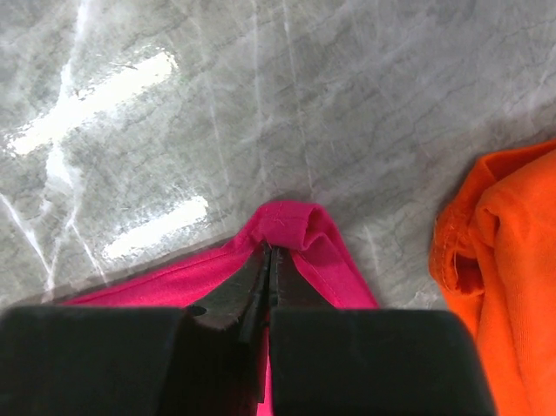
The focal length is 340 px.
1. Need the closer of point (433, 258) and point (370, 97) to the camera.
Point (370, 97) is in front.
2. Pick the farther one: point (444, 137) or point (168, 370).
My answer is point (444, 137).
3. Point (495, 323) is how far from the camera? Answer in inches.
Approximately 5.6 inches.
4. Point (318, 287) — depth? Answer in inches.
That's 6.2 inches.
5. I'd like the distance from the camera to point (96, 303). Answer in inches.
6.2 inches, roughly.
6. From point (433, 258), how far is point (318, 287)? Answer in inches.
~2.1 inches
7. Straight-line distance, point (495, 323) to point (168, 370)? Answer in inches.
It comes to 6.1 inches.
